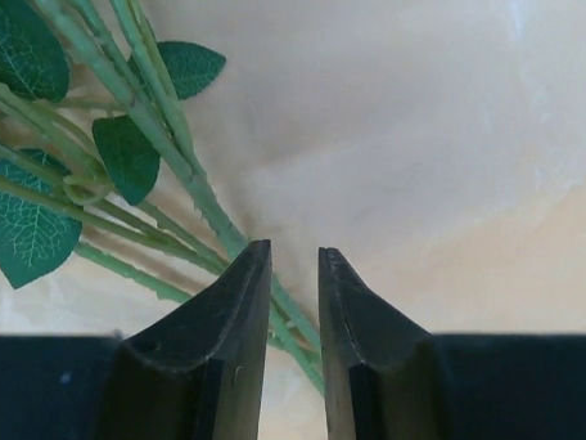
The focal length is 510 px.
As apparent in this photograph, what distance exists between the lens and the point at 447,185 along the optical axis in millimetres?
212

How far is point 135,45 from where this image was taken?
4.97 inches

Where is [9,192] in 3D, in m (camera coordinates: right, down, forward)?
(-0.075, -0.007, 0.133)

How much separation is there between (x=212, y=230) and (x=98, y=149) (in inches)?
2.28

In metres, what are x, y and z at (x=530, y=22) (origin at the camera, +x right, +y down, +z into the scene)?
(0.091, -0.076, 0.187)

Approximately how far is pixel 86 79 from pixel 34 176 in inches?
1.24

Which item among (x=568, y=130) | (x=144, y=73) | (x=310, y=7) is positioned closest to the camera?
(x=144, y=73)

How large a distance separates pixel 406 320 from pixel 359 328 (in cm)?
1.1

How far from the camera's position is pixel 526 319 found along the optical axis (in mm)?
282

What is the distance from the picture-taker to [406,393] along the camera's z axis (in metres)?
0.043

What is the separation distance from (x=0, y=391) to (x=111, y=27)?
12.4 cm

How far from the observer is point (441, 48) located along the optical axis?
179mm

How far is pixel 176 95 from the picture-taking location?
15.3cm

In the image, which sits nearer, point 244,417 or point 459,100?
point 244,417

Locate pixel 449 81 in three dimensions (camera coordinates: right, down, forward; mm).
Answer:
(59, -52, 187)

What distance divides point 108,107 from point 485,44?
0.446 ft

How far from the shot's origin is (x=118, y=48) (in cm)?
12.7

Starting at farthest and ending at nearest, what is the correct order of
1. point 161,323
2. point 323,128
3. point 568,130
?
point 568,130
point 323,128
point 161,323

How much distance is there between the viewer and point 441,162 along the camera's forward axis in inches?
8.07

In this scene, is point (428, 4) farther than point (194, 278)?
No

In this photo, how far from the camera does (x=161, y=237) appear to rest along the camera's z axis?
0.560ft

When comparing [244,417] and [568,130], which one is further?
[568,130]

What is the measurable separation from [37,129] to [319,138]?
0.299 feet
